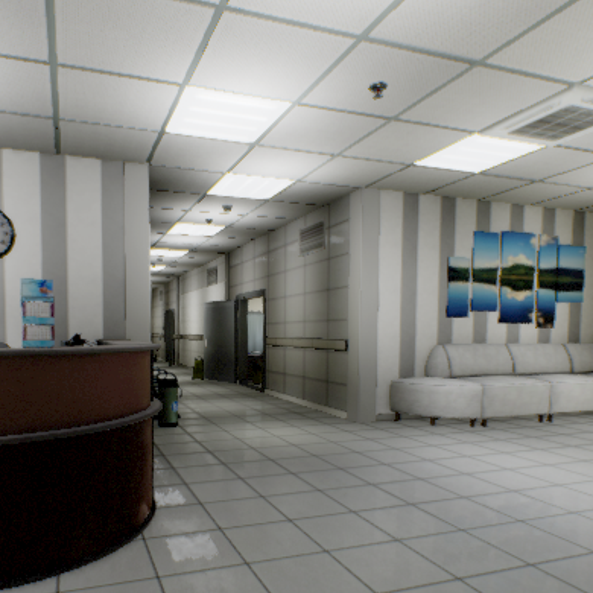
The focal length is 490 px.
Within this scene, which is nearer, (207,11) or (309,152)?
(207,11)

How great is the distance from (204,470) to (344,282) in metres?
4.01

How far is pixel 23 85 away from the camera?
395 cm

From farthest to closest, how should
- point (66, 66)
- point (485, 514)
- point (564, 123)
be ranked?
point (564, 123) → point (66, 66) → point (485, 514)

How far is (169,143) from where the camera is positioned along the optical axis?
5299 millimetres

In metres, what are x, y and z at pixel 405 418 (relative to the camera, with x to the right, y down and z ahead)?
(1.57, 1.85, 7.32)

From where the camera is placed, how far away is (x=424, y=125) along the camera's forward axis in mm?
5212

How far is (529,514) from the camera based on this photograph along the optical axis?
3.55 metres

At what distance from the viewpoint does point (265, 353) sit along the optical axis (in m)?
10.1

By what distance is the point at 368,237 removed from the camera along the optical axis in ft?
23.6

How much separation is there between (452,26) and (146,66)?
7.01ft

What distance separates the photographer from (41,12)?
312 centimetres

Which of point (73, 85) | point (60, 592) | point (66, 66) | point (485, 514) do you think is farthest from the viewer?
point (73, 85)

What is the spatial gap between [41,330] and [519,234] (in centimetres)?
723

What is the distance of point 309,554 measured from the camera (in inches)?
106

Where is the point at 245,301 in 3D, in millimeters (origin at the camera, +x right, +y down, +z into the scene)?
(-1288, 185, 11771)

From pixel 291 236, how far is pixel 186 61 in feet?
18.2

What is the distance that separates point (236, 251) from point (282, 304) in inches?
120

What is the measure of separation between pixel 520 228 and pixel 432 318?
2.19 meters

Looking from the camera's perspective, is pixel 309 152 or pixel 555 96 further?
pixel 309 152

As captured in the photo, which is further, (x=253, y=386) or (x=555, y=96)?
(x=253, y=386)

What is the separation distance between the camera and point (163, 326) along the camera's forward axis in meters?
20.5

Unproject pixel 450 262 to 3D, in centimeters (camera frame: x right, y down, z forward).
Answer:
(224, -44, 782)
